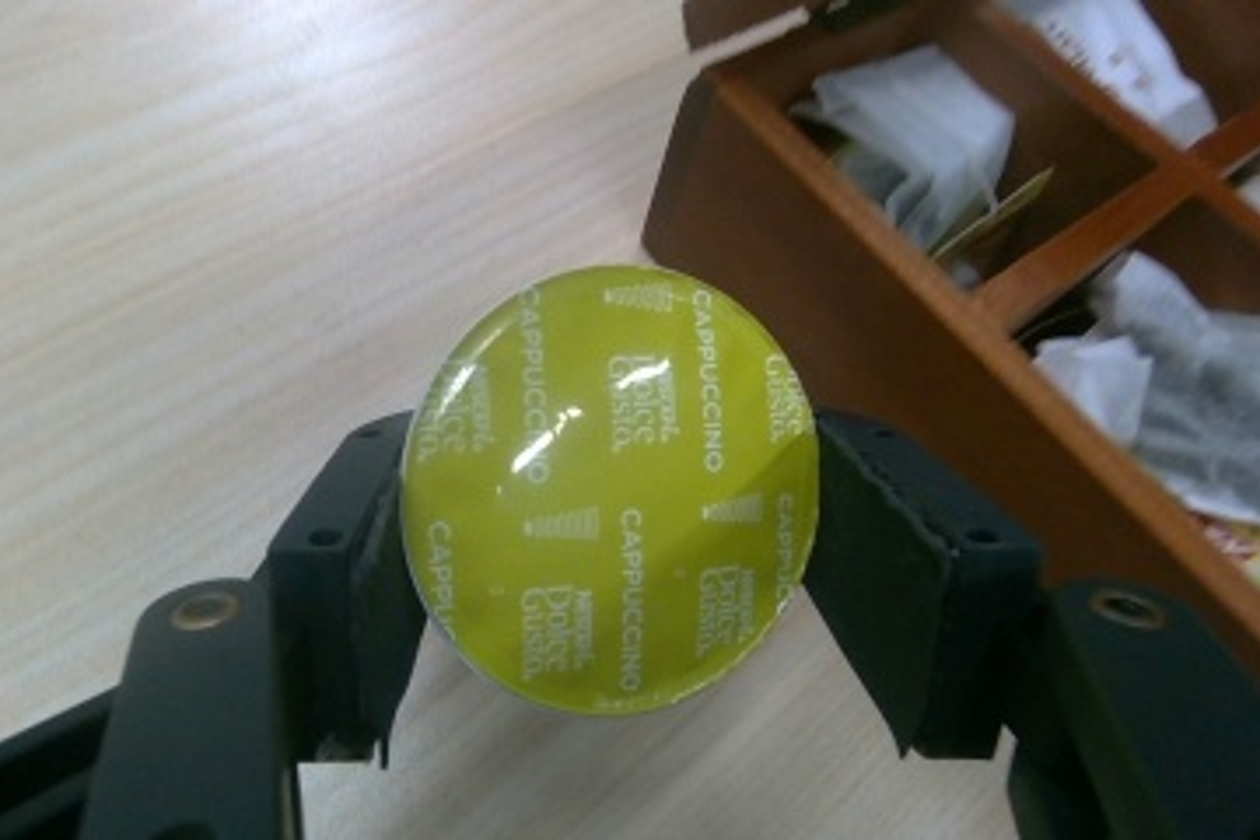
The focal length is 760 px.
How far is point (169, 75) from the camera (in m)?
0.20
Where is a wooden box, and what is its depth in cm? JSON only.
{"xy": [904, 348], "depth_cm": 13.0}
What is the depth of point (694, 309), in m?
0.09
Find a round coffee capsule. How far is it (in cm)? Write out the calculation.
Location: (610, 463)
Edge pixels: (610, 267), (610, 712)
Size in pixels = 712 - 267 = 445 px
Actual size: about 5.1 cm
Depth = focal length * actual size / size in pixels = 760 * 5.1 / 445 = 8.7 cm
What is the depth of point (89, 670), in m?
0.14
